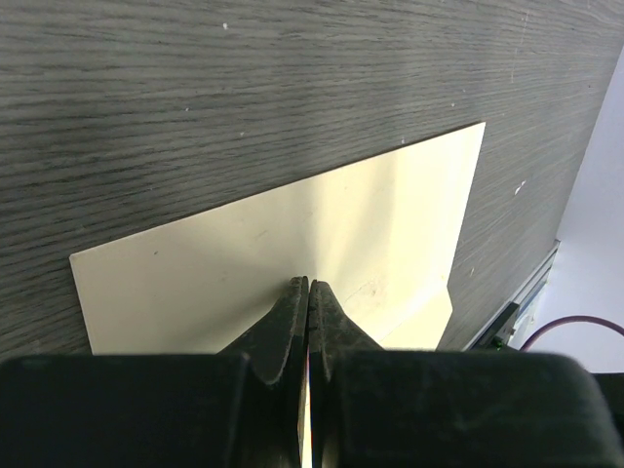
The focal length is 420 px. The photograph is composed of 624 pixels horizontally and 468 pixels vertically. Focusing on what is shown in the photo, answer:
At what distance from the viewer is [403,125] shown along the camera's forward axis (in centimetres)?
17.2

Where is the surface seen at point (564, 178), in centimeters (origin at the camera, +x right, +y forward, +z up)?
(29.8, 49.3, 6.5)

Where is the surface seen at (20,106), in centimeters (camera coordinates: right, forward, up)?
(-5.0, 7.2, 2.2)

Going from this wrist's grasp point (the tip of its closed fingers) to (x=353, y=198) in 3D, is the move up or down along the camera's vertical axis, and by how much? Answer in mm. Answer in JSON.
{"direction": "up", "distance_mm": 32}

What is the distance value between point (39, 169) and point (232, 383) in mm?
66

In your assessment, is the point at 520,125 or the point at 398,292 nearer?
the point at 398,292

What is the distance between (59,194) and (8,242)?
0.49 inches

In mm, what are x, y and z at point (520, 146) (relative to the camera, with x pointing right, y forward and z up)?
(154, 310, 64)

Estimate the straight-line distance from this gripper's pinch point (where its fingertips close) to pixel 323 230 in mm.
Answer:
21

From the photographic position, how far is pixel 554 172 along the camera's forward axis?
17.38 inches

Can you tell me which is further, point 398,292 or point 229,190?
point 398,292

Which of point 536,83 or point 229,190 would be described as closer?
point 229,190

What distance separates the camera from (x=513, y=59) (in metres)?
0.241

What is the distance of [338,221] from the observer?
0.158m

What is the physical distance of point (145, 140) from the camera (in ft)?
0.299

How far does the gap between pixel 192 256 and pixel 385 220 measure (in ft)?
0.325

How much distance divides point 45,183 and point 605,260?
715mm

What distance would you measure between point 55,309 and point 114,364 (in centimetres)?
6.7

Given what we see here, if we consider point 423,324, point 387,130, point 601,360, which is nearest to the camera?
point 387,130

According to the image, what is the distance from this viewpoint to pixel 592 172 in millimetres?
581

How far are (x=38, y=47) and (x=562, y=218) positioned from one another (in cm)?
68.8

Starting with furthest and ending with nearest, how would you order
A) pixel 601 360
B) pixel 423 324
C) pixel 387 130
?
pixel 601 360 > pixel 423 324 > pixel 387 130

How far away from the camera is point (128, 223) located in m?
0.095

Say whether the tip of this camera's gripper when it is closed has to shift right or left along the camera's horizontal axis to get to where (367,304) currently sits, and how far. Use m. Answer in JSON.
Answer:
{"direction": "right", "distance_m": 0.028}

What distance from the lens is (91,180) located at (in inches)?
3.36

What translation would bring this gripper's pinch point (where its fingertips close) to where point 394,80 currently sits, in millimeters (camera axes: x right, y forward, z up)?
(33, 7, 76)

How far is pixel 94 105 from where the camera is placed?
0.081m
